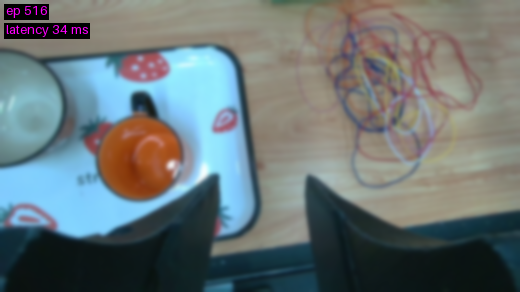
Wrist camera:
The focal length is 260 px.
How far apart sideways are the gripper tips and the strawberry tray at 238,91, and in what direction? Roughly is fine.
4 centimeters to the left.
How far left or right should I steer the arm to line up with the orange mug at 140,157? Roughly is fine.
16 centimeters to the left.
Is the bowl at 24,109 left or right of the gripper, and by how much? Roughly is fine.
30 centimeters to the left.
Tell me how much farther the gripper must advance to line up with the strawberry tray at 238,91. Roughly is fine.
~22 centimeters.
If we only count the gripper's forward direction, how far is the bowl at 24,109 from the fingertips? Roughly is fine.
~17 centimeters.
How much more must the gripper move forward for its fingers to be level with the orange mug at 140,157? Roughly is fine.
~13 centimeters.
